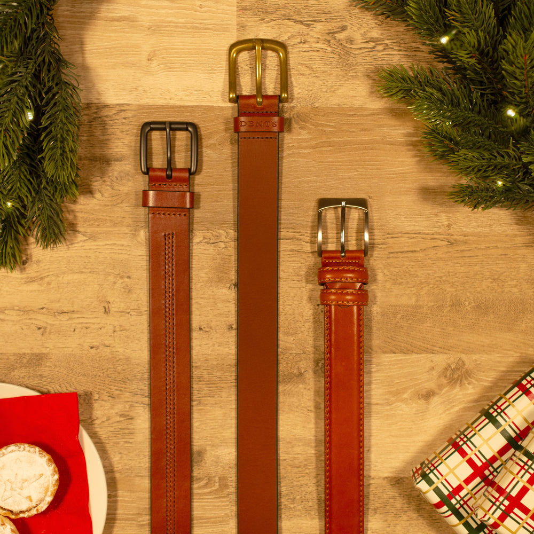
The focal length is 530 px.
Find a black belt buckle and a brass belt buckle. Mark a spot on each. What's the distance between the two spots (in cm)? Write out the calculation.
Black belt buckle: pixel (169, 154), depth ≈ 46.3 cm
Brass belt buckle: pixel (258, 66), depth ≈ 45.7 cm
Difference across the image ≈ 10.7 cm
Depth difference = 46.3 - 45.7 = 0.6 cm
Straight-line distance = √(difference across the image² + depth difference²) = √(10.7² + 0.6²) = 10.7 cm
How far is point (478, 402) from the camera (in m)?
0.48
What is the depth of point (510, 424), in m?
0.45
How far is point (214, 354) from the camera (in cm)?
47.8
